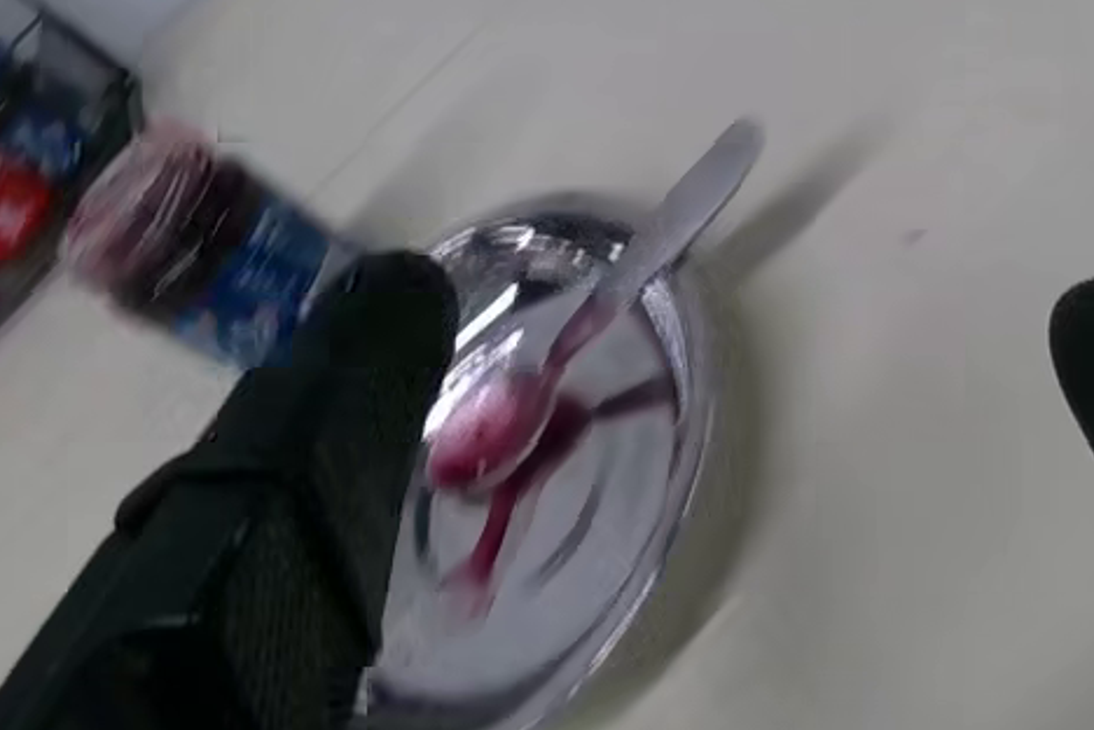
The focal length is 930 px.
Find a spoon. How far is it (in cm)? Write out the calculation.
Location: (487, 436)
Edge pixels: (439, 490), (756, 127)
Size in the image = √((756 − 439)² + (490 − 127)²) = 482 px
Physical size ≈ 11.6 cm
Distance from the camera = focal length × physical size / size in the image = 930 × 11.6 / 482 = 22.4 cm
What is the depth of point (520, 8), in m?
0.362
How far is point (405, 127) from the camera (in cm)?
36.1
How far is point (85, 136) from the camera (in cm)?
55.7
